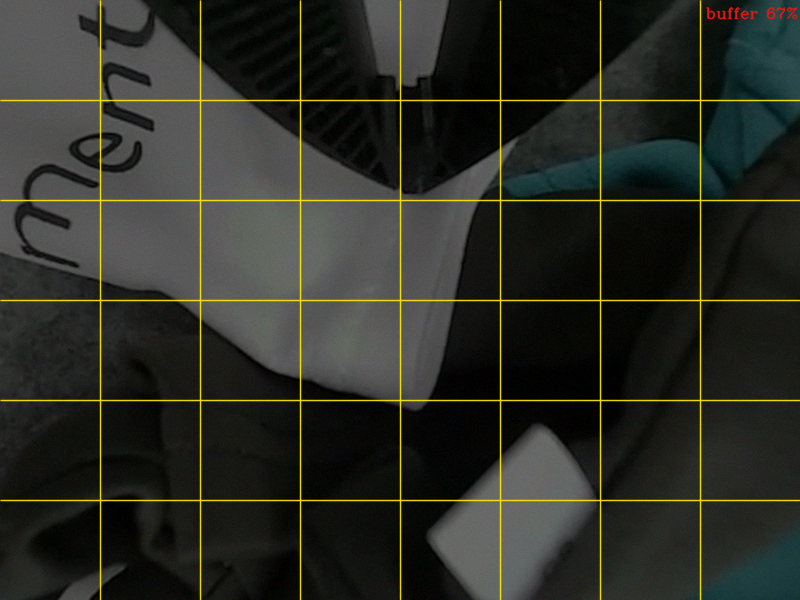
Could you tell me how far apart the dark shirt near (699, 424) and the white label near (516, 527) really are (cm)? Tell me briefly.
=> Somewhere around 2.0 cm.
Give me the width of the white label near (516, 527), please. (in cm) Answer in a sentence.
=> I'd put it at 1.1 cm.
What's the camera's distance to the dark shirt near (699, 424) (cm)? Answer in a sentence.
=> I'd estimate 7.0 cm.
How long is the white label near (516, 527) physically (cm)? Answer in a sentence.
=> I'd guess 1.6 cm.
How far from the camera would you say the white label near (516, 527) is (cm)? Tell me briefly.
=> Approximately 7.0 cm.
